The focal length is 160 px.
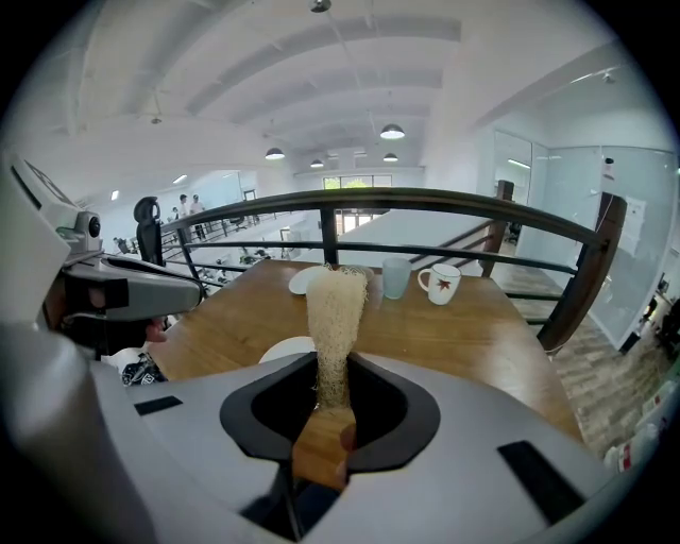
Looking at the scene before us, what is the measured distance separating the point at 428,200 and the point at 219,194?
4.751 metres

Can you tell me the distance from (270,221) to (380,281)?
4511 mm

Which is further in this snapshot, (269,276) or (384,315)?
(269,276)

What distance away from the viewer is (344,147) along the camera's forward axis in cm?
403.1

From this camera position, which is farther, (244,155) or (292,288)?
(244,155)

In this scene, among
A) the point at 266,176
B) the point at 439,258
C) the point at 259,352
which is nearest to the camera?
the point at 259,352

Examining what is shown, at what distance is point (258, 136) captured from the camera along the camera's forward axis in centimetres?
314.4

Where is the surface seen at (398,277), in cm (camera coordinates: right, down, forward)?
(15.7, 1.1, 40.0)

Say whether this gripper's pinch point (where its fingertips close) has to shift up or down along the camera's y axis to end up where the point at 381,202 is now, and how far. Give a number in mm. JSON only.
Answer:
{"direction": "up", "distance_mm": 307}

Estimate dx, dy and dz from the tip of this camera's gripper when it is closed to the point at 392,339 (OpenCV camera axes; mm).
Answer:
(122, 86, 209)

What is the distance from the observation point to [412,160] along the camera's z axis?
3969 millimetres

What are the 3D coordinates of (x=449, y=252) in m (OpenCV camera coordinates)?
(0.449, -0.085, 0.568)

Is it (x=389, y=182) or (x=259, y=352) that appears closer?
(x=259, y=352)

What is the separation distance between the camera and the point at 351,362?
0.299 ft

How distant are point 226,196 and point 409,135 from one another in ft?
17.016

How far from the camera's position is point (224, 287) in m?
0.535

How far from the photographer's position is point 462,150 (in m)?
2.130

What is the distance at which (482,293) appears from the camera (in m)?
0.407

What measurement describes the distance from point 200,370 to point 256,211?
0.678m

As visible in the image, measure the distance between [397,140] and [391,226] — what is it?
3.821 m

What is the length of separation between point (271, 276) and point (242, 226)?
4089 mm

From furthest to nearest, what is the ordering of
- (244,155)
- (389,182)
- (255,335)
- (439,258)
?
(389,182) → (244,155) → (439,258) → (255,335)

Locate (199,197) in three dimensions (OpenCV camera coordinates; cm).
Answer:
(-339.9, -187.7, 300.4)

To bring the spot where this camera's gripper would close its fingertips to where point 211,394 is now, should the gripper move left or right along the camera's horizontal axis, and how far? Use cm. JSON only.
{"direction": "left", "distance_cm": 4.1}

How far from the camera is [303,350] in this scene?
298 mm

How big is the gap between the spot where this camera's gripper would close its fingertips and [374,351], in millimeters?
227

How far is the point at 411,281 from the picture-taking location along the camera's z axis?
19.75 inches
